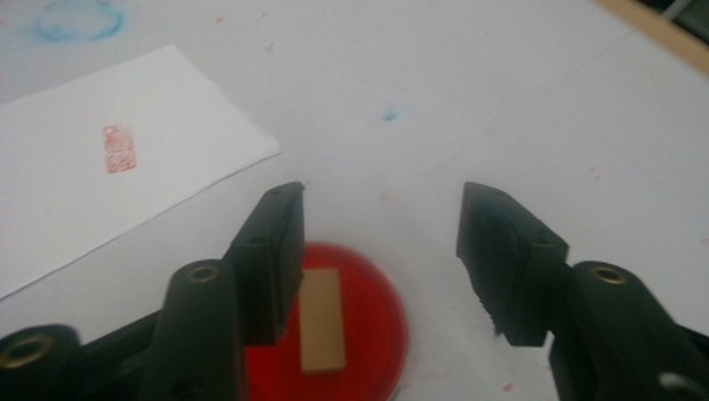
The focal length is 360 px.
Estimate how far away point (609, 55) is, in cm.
30.5
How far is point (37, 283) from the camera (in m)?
0.154
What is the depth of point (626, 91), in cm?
28.5
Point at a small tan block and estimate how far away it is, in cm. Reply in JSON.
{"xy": [323, 319], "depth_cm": 13.2}
